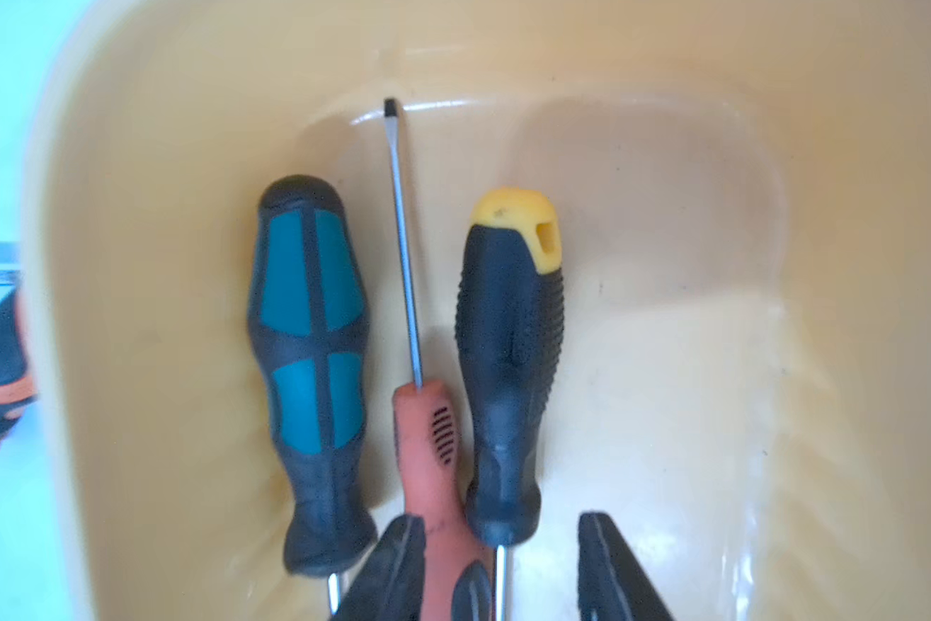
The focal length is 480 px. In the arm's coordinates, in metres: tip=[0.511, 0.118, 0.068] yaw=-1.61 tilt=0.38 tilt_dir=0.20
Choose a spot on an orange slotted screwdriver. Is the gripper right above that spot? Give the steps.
Orange slotted screwdriver: at (435, 469)
Spot straight below the gripper: (513, 478)
Offset right in the picture ≈ -0.021 m
Offset up in the picture ≈ -0.002 m
Picture right, in the arm's axes = (cos(yaw), sin(yaw)) = (cos(-1.61), sin(-1.61)) = (-0.039, -0.999)
Picture up, in the arm's axes = (-sin(yaw), cos(yaw)) = (0.999, -0.039)
Move = offset right × picture right + offset up × picture up = -0.021 × (-0.039, -0.999) + (-0.002) × (0.999, -0.039) = (-0.001, 0.021) m
Goal = tip + move = (0.511, 0.118) + (-0.001, 0.021) = (0.510, 0.139) m
Length of the move = √((-0.001)² + 0.021²) = 0.021 m
Lined up (within 0.02 m)? 0.021 ≥ 0.02, so no
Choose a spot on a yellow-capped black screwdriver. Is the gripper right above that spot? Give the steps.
Yellow-capped black screwdriver: at (507, 358)
Spot straight below the gripper: (513, 478)
Offset right in the picture ≈ -0.001 m
Offset up in the picture ≈ 0.030 m
Picture right, in the arm's axes = (cos(yaw), sin(yaw)) = (cos(-1.61), sin(-1.61)) = (-0.039, -0.999)
Picture up, in the arm's axes = (-sin(yaw), cos(yaw)) = (0.999, -0.039)
Move = offset right × picture right + offset up × picture up = -0.001 × (-0.039, -0.999) + 0.030 × (0.999, -0.039) = (0.030, 0.000) m
Goal = tip + move = (0.511, 0.118) + (0.030, 0.000) = (0.541, 0.118) m
Length of the move = √(0.030² + 0.000²) = 0.030 m
Lined up (within 0.02 m)? 0.030 ≥ 0.02, so no
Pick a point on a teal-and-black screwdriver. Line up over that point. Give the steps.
Teal-and-black screwdriver: at (311, 358)
Spot straight below the gripper: (513, 478)
Offset right in the picture ≈ -0.049 m
Offset up in the picture ≈ 0.028 m
Picture right, in the arm's axes = (cos(yaw), sin(yaw)) = (cos(-1.61), sin(-1.61)) = (-0.039, -0.999)
Picture up, in the arm's axes = (-sin(yaw), cos(yaw)) = (0.999, -0.039)
Move = offset right × picture right + offset up × picture up = -0.049 × (-0.039, -0.999) + 0.028 × (0.999, -0.039) = (0.030, 0.048) m
Goal = tip + move = (0.511, 0.118) + (0.030, 0.048) = (0.541, 0.166) m
Length of the move = √(0.030² + 0.048²) = 0.057 m
Already lined up (within 0.02 m)? 0.057 ≥ 0.02, so no
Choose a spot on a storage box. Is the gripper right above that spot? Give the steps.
Storage box: at (59, 212)
Spot straight below the gripper: (513, 478)
Offset right in the picture ≈ -0.078 m
Offset up in the picture ≈ 0.060 m
Picture right, in the arm's axes = (cos(yaw), sin(yaw)) = (cos(-1.61), sin(-1.61)) = (-0.039, -0.999)
Picture up, in the arm's axes = (-sin(yaw), cos(yaw)) = (0.999, -0.039)
Move = offset right × picture right + offset up × picture up = -0.078 × (-0.039, -0.999) + 0.060 × (0.999, -0.039) = (0.063, 0.076) m
Goal = tip + move = (0.511, 0.118) + (0.063, 0.076) = (0.574, 0.194) m
Length of the move = √(0.063² + 0.076²) = 0.099 m
Lined up (within 0.02 m)? 0.099 ≥ 0.02, so no
